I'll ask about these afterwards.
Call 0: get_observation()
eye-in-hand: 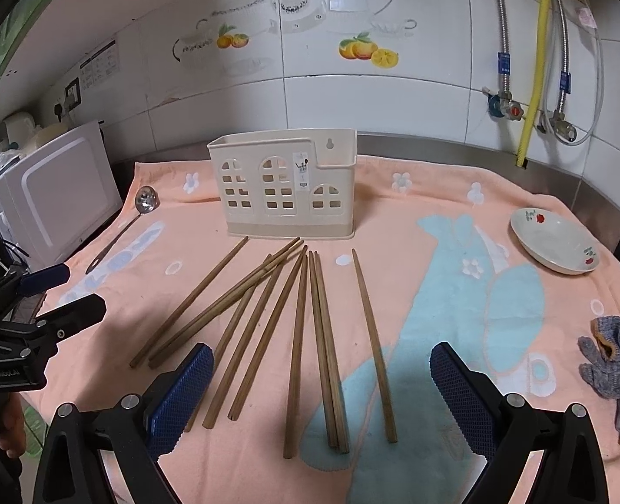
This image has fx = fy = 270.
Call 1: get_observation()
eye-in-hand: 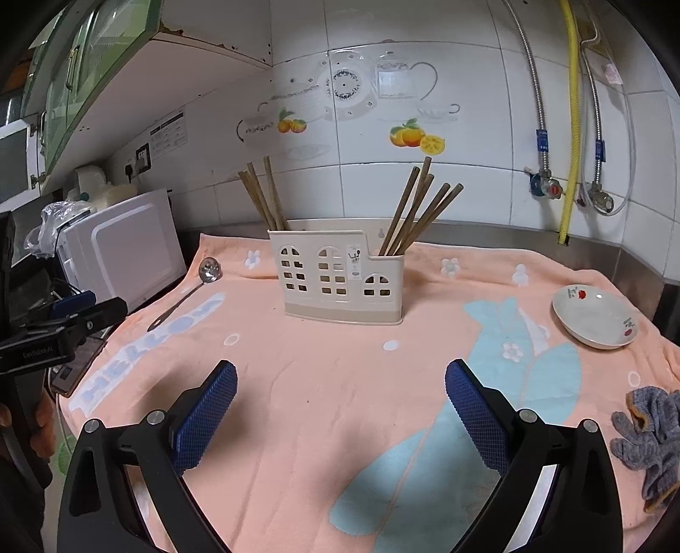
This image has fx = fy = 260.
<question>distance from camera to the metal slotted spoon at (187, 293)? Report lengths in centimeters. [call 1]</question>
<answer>I'd say 52.8 centimetres.</answer>
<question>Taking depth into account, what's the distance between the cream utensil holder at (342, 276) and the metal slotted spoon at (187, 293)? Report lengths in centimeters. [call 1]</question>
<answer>39.3 centimetres or so.</answer>
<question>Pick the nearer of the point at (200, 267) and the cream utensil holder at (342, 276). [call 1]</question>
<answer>The closer one is the cream utensil holder at (342, 276).</answer>
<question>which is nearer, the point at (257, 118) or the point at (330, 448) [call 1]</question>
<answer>the point at (330, 448)</answer>
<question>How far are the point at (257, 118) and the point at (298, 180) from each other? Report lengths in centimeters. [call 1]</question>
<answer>I'd say 17.4 centimetres.</answer>
